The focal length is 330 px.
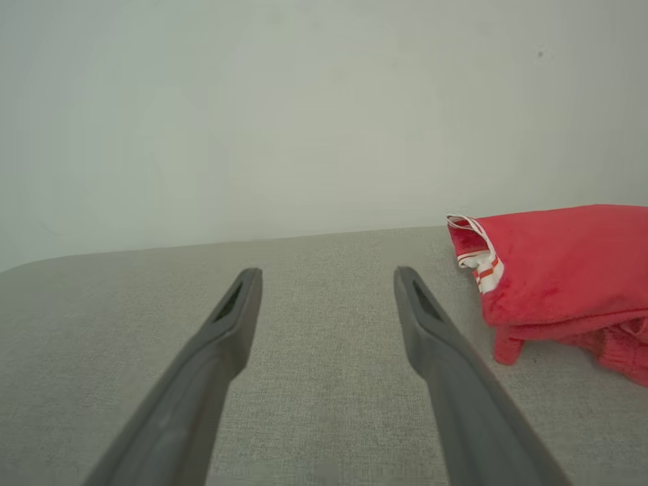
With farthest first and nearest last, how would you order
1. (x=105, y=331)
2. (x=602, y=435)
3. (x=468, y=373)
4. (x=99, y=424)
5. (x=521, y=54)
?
(x=521, y=54)
(x=105, y=331)
(x=99, y=424)
(x=602, y=435)
(x=468, y=373)

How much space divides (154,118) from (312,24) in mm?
299

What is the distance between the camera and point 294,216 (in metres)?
0.61

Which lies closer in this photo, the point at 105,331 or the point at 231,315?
the point at 231,315

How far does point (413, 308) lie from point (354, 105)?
1.572 ft

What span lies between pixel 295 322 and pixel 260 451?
10.7cm

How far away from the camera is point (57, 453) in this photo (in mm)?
225

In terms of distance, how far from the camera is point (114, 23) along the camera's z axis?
49.8cm

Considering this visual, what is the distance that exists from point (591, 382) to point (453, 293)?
4.70 inches

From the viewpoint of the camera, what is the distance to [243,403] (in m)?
0.23

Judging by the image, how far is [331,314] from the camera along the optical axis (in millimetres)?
298

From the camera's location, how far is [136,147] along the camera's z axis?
1.912ft

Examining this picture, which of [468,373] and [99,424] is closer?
[468,373]

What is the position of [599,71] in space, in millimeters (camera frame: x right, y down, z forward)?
(398, -248, 448)

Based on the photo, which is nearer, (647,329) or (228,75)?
(647,329)

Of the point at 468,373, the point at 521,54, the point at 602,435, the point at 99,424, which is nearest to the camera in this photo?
the point at 468,373

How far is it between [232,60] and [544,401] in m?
0.56

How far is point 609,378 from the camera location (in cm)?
20.9

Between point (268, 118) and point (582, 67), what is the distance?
472 mm

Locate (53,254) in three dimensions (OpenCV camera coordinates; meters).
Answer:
(-0.579, 0.024, 0.713)

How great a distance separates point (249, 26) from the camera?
47.7 cm

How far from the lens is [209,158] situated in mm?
576

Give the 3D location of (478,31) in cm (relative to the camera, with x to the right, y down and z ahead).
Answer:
(21.5, -29.6, 44.6)
